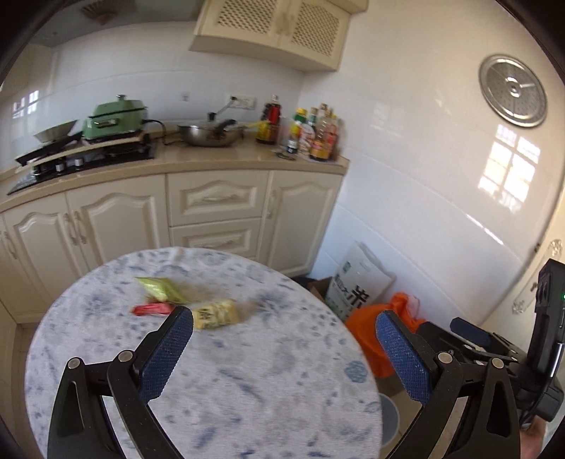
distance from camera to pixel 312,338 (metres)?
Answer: 0.32 metres
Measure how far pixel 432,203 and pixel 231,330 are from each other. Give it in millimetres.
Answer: 781 millimetres
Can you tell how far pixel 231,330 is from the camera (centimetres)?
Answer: 31 centimetres
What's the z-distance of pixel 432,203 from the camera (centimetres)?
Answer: 67 centimetres
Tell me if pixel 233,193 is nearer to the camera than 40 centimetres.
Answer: nope
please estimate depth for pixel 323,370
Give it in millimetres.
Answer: 279 millimetres
